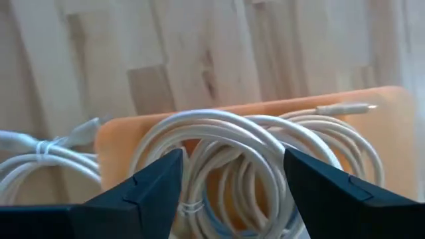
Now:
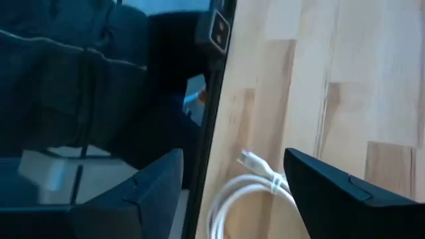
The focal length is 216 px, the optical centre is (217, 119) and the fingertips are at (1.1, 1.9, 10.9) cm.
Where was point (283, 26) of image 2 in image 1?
out of view
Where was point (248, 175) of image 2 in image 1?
[12, 158]
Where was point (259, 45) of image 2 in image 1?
out of view
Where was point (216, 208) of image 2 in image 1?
out of view
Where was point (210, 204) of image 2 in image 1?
out of view
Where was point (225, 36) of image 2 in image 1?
out of view
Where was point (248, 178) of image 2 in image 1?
[12, 161]
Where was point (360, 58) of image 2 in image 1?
out of view
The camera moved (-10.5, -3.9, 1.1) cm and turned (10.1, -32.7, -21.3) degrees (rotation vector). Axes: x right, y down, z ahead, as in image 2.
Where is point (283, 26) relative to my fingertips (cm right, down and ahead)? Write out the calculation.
In image 1: out of view, so can't triangulate
Depth by eye ≈ 28.7 cm
Right of the camera ≈ 9.0 cm
Down from the camera ≈ -12.4 cm
Offset = (right, down, depth) − fingertips = (9.0, -12.4, 28.7) − (1.1, 1.9, 10.9) = (7.9, -14.3, 17.8) cm
Between the fingers? no
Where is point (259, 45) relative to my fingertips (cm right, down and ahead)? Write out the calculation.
In image 1: out of view, so can't triangulate
Depth by eye ≈ 29.8 cm
Right of the camera = (x − centre x) × depth / focal length = (259 − 217) × 29.8 / 216 = 5.8 cm
Down from the camera = (y − centre y) × depth / focal length = (45 − 119) × 29.8 / 216 = -10.2 cm
Offset = (right, down, depth) − fingertips = (5.8, -10.2, 29.8) − (1.1, 1.9, 10.9) = (4.7, -12.1, 18.9) cm
Between the fingers? no
